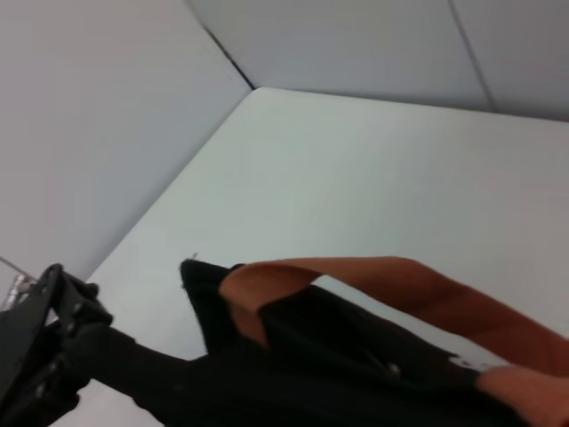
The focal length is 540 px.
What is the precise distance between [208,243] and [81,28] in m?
0.324

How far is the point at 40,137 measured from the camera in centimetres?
69.3

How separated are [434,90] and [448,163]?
9.7 centimetres

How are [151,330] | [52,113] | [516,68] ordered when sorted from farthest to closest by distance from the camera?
[52,113], [151,330], [516,68]

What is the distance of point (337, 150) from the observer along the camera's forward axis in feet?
1.994

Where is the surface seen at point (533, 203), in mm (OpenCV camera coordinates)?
(188, -9, 421)

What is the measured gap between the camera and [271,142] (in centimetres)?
70.1

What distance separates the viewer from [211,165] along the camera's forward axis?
752 mm

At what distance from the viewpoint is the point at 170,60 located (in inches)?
30.53

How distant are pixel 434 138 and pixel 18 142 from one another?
504 millimetres

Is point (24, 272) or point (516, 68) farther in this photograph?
point (24, 272)

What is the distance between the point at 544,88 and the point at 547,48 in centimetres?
4.5

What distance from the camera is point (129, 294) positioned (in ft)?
2.148

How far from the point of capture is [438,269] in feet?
1.411

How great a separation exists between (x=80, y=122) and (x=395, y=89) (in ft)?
1.354

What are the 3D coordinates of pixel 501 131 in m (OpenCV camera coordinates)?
(0.189, -0.075, 0.487)

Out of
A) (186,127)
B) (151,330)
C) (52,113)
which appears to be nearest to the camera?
(151,330)

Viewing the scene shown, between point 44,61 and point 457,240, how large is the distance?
542 millimetres

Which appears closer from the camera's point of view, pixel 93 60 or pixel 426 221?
pixel 426 221

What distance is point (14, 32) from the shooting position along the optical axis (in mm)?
646

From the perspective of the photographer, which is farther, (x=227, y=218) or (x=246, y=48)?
(x=246, y=48)

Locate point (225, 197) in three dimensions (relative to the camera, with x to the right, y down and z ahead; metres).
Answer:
(-0.082, -0.021, 0.675)

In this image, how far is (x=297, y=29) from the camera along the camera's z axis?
2.072 ft
